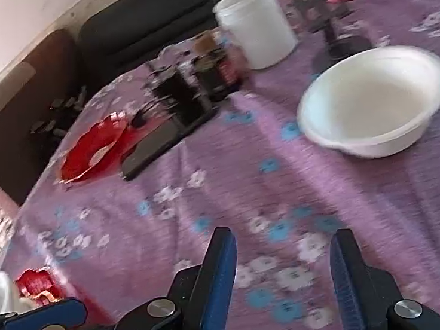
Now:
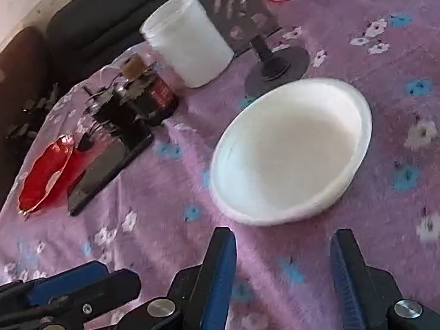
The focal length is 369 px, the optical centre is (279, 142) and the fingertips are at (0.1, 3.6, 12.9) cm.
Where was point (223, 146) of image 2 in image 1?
[310, 97]
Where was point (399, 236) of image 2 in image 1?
out of view
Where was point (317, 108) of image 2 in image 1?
[398, 65]
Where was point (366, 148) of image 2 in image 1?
out of view
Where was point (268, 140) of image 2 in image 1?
[356, 89]
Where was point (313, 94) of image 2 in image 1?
[394, 55]
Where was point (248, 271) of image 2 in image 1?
[337, 204]
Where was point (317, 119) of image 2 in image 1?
[399, 73]
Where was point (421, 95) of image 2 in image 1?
out of view
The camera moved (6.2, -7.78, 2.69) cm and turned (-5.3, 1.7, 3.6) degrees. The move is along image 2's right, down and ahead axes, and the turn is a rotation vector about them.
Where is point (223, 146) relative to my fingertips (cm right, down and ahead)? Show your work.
In image 1: (310, 97)
Lens distortion: small
With the camera's turn undone = (310, 97) rotated by (5.3, -1.7, -3.6) degrees = (295, 60)
Disparity in y = 60 − 146 = -86 px
Pixels from centre = 60 − 142 = -82 px
Depth = (focal length × move down − pixels from centre × move ahead) / disparity = (369 × (-7.78) − (-82) × 2.69) / (-86) = (-2870.82 − (-220.58)) / (-86) = -2650.24 / (-86) = 30.8 cm
Right of the camera = (x − centre x) × depth / focal length = (223 − 279) × 30.8 / 369 = -4.7 cm
Down from the camera = (y − centre y) × depth / focal length = (146 − 142) × 30.8 / 369 = 0.3 cm
Offset = (right, down, depth) − fingertips = (-4.7, 0.3, 30.8) − (0.1, 3.6, 12.9) = (-4.8, -3.3, 17.9) cm
Between the fingers? no
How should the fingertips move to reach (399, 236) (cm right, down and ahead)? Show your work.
In image 1: out of view, so can't triangulate
Estimated depth ≈ 23.3 cm
Right of the camera ≈ 8.1 cm
Down from the camera ≈ 6.3 cm
Offset = (right, down, depth) − fingertips = (8.1, 6.3, 23.3) − (0.1, 3.6, 12.9) = (8.0, 2.7, 10.4) cm
Between the fingers? no
